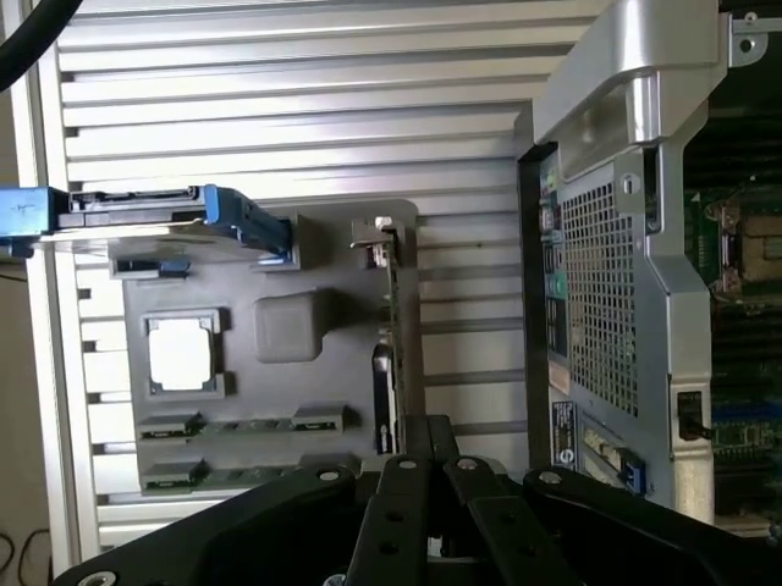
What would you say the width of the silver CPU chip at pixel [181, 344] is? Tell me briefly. 4.8 centimetres wide.
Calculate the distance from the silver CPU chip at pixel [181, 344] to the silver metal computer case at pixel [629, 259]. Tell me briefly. 29.1 centimetres or so.
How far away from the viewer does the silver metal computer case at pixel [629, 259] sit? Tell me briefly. Somewhere near 21.7 centimetres.
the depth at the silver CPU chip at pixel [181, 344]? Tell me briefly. Depth: 34.2 centimetres.
